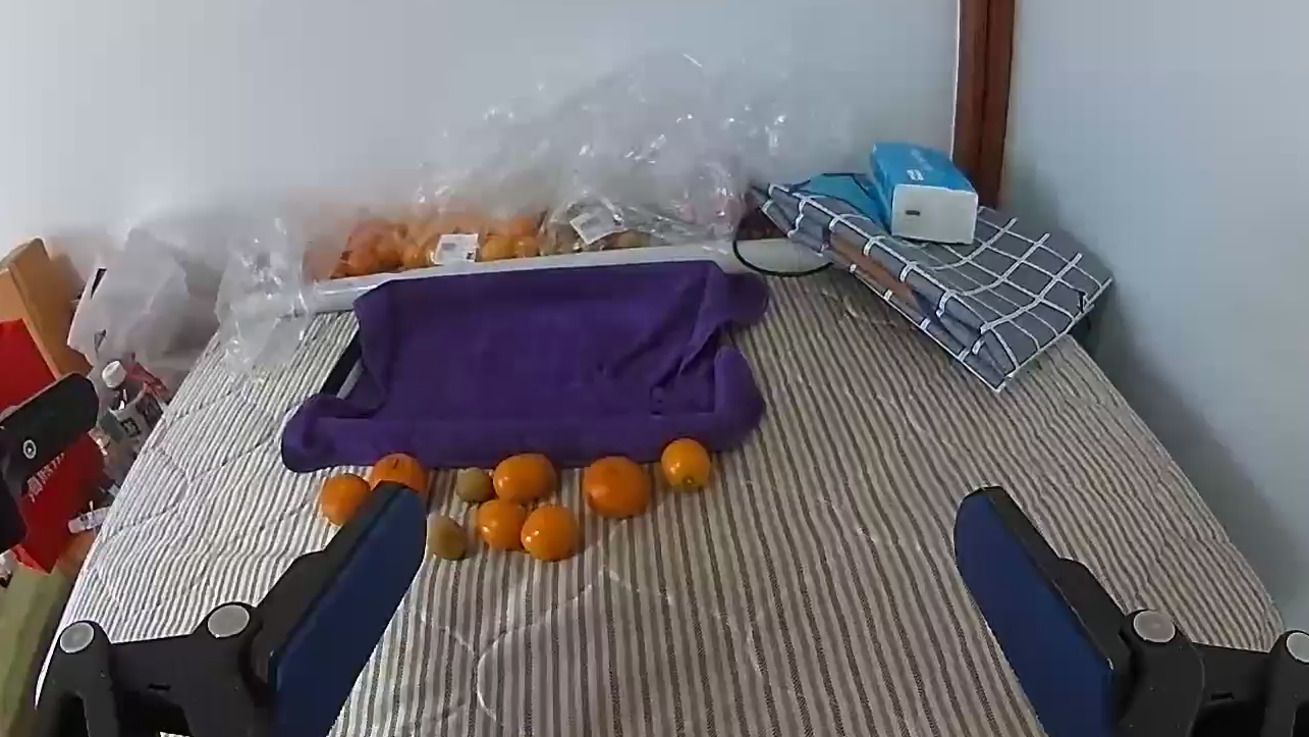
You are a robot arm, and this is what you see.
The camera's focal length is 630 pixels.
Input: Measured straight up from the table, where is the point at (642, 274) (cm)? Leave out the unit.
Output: 3
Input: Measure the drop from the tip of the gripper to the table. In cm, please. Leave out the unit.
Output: 22
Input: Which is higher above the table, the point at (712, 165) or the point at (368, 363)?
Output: point at (712, 165)
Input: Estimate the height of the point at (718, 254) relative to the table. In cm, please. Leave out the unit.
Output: 3
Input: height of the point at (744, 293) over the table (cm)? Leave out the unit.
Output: 2
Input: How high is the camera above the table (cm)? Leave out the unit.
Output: 33
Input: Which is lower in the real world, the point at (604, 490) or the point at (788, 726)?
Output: point at (788, 726)
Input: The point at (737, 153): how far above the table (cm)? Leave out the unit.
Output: 12
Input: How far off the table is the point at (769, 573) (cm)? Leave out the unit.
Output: 0
